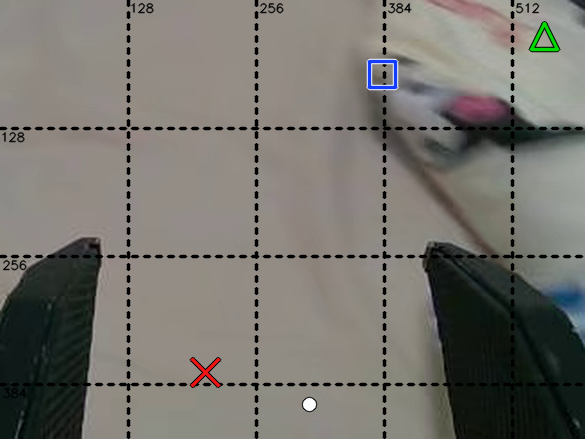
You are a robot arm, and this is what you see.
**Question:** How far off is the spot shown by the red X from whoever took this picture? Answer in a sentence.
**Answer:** It's roughly 18.6 inches from the lens.

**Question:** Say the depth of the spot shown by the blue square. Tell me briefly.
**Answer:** Close to 25.5 inches.

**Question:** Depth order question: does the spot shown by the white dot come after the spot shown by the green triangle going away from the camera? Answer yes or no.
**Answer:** no

